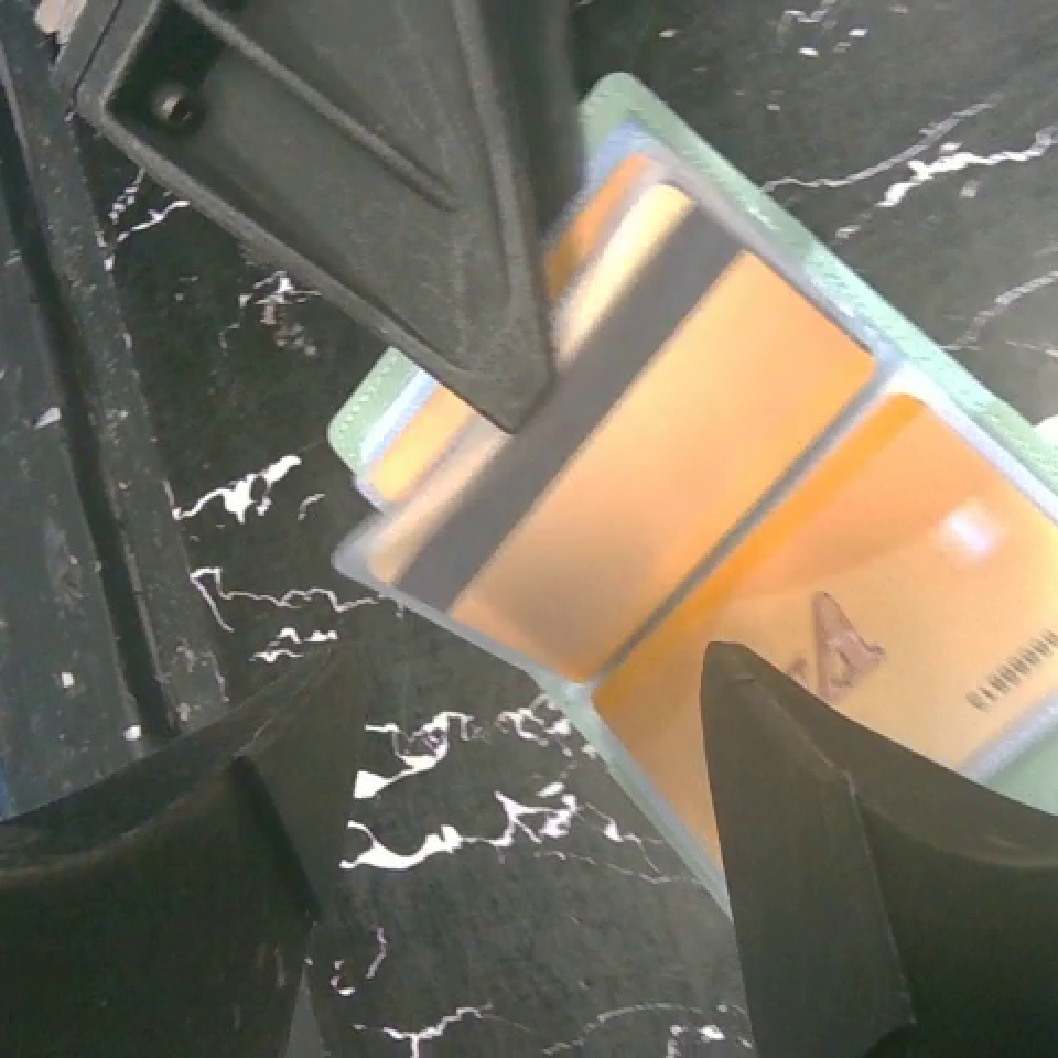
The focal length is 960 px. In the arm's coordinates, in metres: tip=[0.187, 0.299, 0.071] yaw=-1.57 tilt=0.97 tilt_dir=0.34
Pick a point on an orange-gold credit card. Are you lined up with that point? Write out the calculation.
Orange-gold credit card: pixel (565, 519)
Spot straight below the gripper: (587, 633)
Offset right in the image ≈ 0.001 m
Offset up in the image ≈ 0.021 m
Image right, in the arm's axes = (cos(yaw), sin(yaw)) = (cos(-1.57), sin(-1.57)) = (0.001, -1.000)
Image up, in the arm's axes = (-sin(yaw), cos(yaw)) = (1.000, 0.001)
Move = offset right * image right + offset up * image up = 0.001 * (0.001, -1.000) + 0.021 * (1.000, 0.001) = (0.021, -0.001) m
Target = tip + move = (0.187, 0.299) + (0.021, -0.001) = (0.208, 0.298) m
Length of the move = sqrt(0.021^2 + (-0.001)^2) = 0.021 m
Lined up (within 0.02 m)? 0.021 >= 0.02, so no
